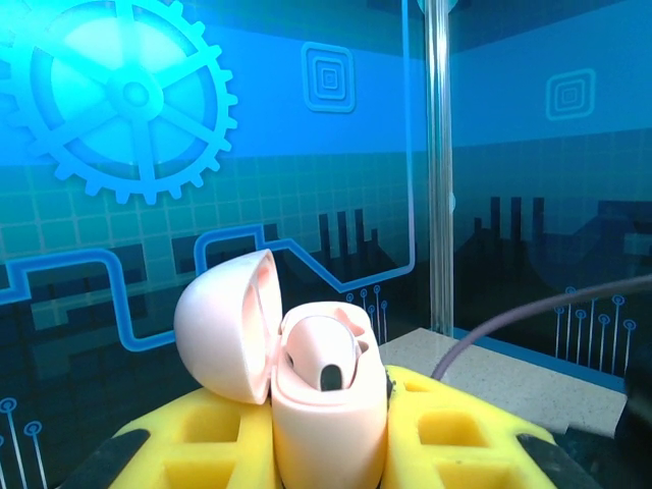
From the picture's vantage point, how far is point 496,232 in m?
0.814

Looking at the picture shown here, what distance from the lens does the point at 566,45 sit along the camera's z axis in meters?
0.658

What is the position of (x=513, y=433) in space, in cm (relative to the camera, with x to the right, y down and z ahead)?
(2.9, 2.9, 6.1)

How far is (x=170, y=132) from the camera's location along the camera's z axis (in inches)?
21.84

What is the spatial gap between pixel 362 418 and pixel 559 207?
776 millimetres

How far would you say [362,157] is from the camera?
30.32 inches

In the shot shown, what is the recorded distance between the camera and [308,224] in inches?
27.88

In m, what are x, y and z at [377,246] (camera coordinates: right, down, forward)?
(0.106, 0.004, 0.816)

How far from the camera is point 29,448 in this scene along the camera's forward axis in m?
0.483

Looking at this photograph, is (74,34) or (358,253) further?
(358,253)

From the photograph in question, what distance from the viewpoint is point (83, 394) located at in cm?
51.4

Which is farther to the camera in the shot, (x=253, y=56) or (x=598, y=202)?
(x=598, y=202)

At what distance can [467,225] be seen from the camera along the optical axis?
2.839 ft

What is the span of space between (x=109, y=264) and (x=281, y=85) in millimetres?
383

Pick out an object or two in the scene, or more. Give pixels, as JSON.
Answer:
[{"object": "purple cable", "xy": [526, 310]}]

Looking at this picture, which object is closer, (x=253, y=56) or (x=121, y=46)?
(x=121, y=46)

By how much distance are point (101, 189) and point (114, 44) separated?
0.187 m

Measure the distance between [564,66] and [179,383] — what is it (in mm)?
810
